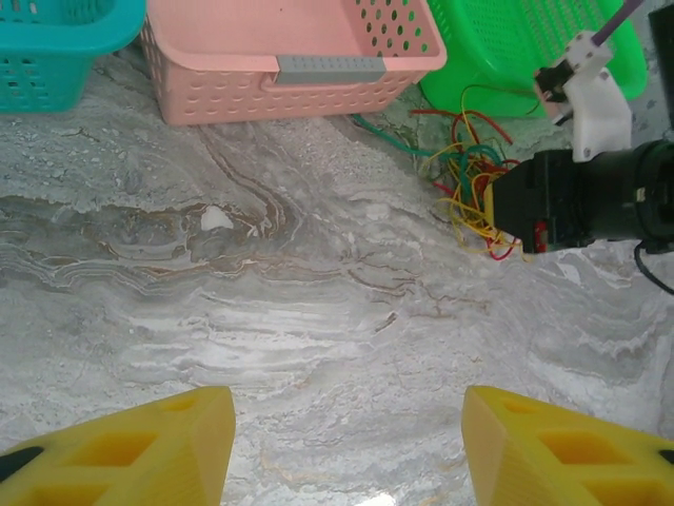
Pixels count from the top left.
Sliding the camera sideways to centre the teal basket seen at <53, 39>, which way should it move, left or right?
left
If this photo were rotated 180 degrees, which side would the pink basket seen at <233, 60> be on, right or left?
right
